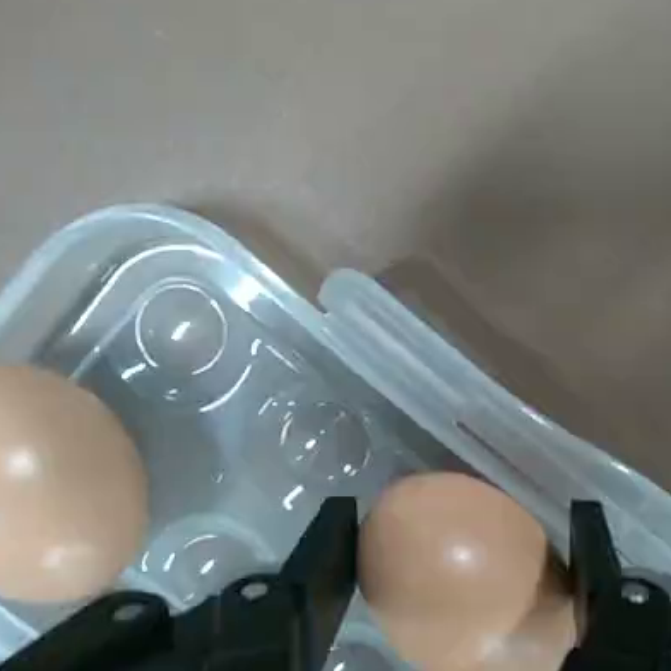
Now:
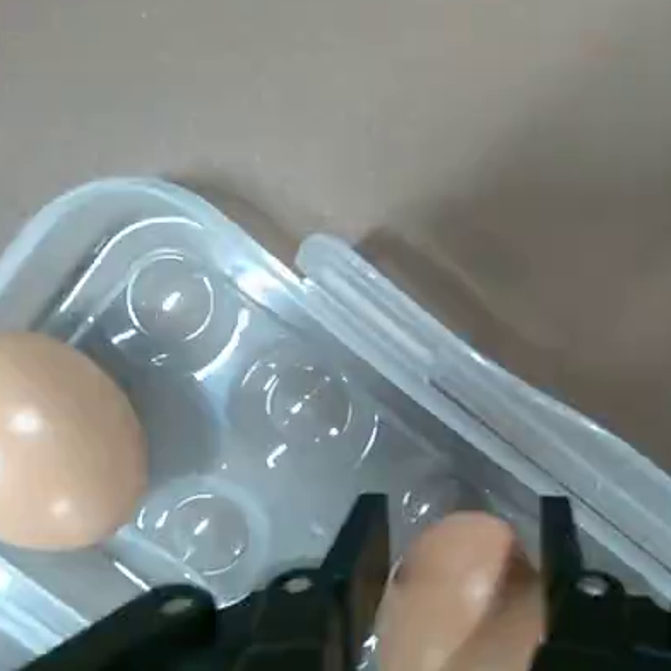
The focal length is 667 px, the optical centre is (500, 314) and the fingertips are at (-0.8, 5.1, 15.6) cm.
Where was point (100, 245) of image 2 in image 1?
[106, 275]
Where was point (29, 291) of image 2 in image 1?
[32, 324]
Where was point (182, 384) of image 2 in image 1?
[191, 419]
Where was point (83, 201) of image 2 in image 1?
[88, 229]
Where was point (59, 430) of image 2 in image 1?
[54, 469]
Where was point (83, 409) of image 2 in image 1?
[81, 446]
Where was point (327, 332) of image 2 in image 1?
[346, 367]
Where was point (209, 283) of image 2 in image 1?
[221, 312]
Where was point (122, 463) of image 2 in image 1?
[121, 501]
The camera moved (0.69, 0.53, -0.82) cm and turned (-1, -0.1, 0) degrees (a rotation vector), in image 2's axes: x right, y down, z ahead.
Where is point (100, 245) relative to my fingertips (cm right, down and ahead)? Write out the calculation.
Same point in image 1: (106, 275)
Lens distortion: small
Corrected for the turn = (106, 275) rotated by (1, 0.1, 0) degrees = (107, 263)
Disparity in y = 263 - 245 = 18 px
Pixels from centre = 263 - 314 = -51 px
Depth = (focal length · move down - pixels from centre · move ahead) / disparity = (667 · 0.53 - (-51) · (-0.82)) / 18 = (353.51 - 41.82) / 18 = 311.69 / 18 = 17.3 cm
Right of the camera = (x - centre x) · depth / focal length = (100 - 500) · 17.3 / 667 = -10.4 cm
Down from the camera = (y - centre y) · depth / focal length = (245 - 314) · 17.3 / 667 = -1.8 cm
From the fingertips = (right, down, depth) - fingertips = (-10.4, -1.8, 17.3) - (-0.8, 5.1, 15.6) = (-9.6, -6.9, 1.7) cm
Between the fingers? no
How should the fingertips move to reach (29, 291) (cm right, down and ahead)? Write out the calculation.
Same point in image 1: (32, 324)
Lens distortion: small
Corrected for the turn = (32, 324) rotated by (1, 0.1, 0) degrees = (34, 312)
Disparity in y = 312 - 291 = 21 px
Pixels from centre = 312 - 314 = -2 px
Depth = (focal length · move down - pixels from centre · move ahead) / disparity = (667 · 0.53 - (-2) · (-0.82)) / 21 = (353.51 - 1.64) / 21 = 351.87 / 21 = 16.8 cm
Right of the camera = (x - centre x) · depth / focal length = (29 - 500) · 16.8 / 667 = -11.9 cm
Down from the camera = (y - centre y) · depth / focal length = (291 - 314) · 16.8 / 667 = -0.6 cm
From the fingertips = (right, down, depth) - fingertips = (-11.9, -0.6, 16.8) - (-0.8, 5.1, 15.6) = (-11.1, -5.7, 1.2) cm
Between the fingers? no
